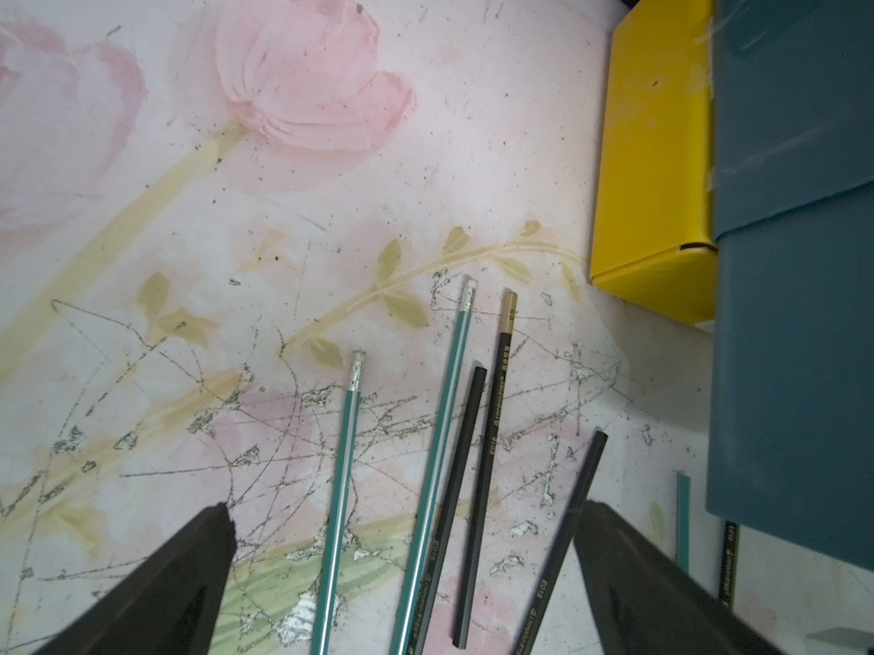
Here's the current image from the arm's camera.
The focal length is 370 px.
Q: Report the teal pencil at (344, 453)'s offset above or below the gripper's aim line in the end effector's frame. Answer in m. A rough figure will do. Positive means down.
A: 0.05
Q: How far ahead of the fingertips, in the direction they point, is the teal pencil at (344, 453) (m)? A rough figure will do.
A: 0.07
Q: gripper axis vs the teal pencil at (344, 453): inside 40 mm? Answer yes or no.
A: No.
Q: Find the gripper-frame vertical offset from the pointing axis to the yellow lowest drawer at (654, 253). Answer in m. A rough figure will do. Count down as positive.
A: -0.03
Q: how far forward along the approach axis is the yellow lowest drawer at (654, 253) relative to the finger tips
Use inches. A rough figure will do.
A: 5
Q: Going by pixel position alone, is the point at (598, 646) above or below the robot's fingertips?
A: Below.
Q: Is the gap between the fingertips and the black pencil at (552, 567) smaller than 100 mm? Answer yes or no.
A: No.
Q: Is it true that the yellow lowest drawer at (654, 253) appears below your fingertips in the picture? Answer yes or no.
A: No.
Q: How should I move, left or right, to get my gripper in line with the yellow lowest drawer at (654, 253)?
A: right
